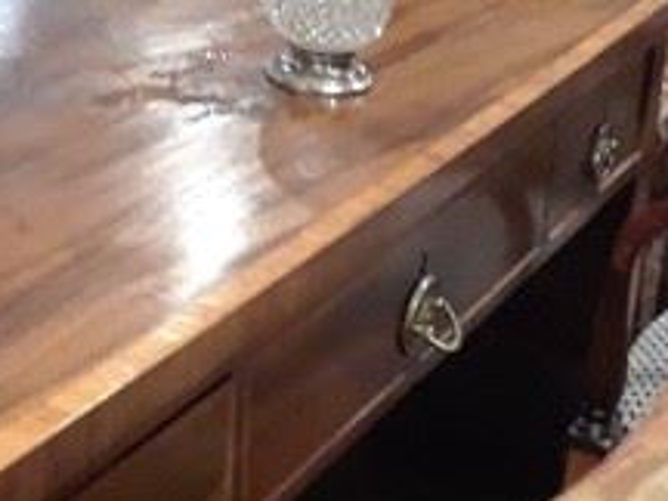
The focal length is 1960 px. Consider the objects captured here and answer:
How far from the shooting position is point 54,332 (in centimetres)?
105

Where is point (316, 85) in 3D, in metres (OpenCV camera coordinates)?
(-0.01, -0.12, 1.49)

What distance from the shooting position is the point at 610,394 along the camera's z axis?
186cm

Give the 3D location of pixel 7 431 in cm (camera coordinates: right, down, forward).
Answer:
(-16, 9, 94)

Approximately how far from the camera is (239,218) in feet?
4.04

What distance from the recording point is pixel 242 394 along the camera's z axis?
3.78 feet

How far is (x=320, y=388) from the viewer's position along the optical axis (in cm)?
127

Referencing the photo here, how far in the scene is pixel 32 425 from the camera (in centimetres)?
95

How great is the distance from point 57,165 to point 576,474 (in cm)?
75

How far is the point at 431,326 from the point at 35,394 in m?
0.49

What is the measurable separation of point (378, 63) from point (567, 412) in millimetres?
687

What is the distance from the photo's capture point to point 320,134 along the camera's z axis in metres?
1.40

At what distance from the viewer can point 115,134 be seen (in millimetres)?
1378

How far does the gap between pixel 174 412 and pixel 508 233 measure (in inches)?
21.9

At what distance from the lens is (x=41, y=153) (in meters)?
1.33

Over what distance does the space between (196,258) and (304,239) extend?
0.07 meters

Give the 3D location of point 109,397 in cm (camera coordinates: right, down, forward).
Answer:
(-11, 7, 99)
